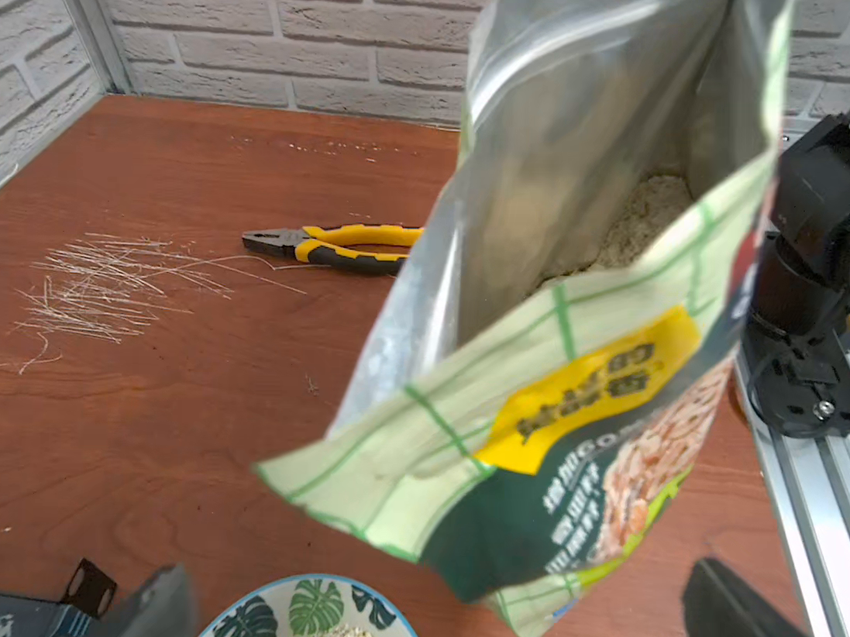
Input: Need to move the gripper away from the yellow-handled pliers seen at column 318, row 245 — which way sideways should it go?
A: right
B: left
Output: A
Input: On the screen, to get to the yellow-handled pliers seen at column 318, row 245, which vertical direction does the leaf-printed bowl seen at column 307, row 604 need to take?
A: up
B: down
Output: A
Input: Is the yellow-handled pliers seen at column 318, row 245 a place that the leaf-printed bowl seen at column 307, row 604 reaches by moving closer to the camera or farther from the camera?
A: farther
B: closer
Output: A
